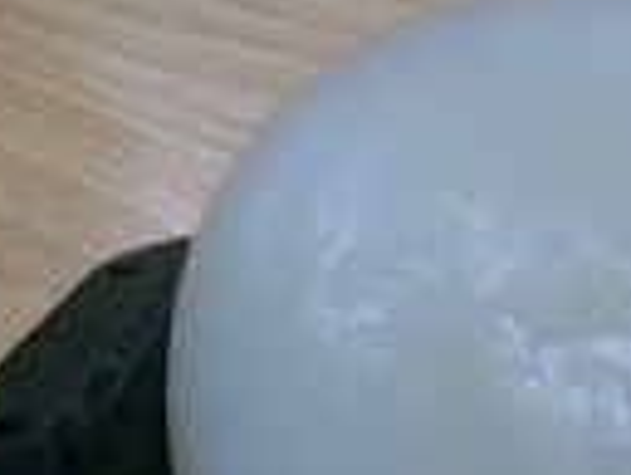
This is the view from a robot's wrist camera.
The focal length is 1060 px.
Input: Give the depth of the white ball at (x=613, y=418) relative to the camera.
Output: 0.065 meters
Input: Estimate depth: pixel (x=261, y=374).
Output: 0.074 meters
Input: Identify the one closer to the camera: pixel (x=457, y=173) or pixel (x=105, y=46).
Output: Pixel (x=457, y=173)
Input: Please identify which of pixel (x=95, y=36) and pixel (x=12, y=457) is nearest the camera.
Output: Pixel (x=12, y=457)
